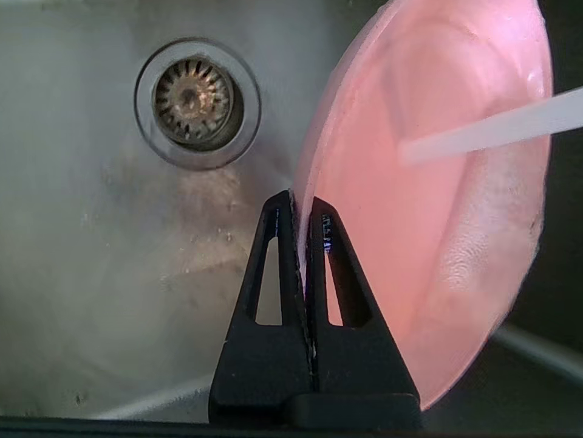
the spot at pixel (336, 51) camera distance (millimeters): 432
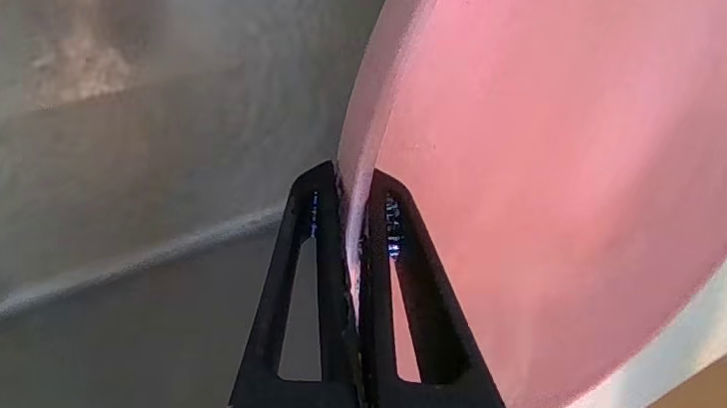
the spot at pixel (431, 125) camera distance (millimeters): 152
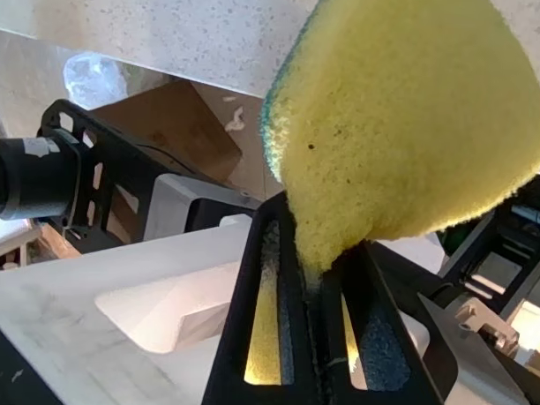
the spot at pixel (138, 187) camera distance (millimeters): 563
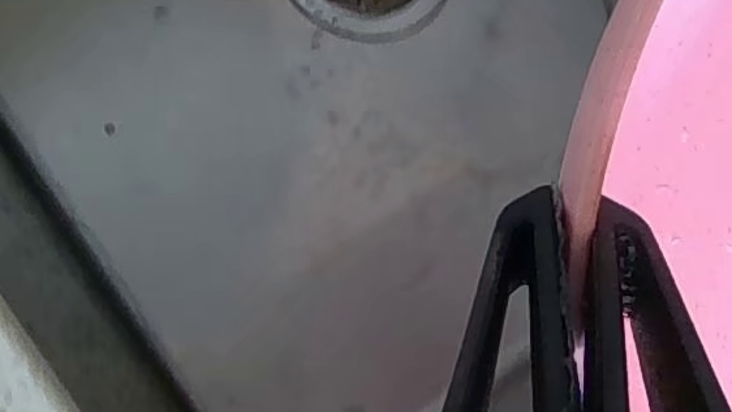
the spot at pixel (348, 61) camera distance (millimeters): 552
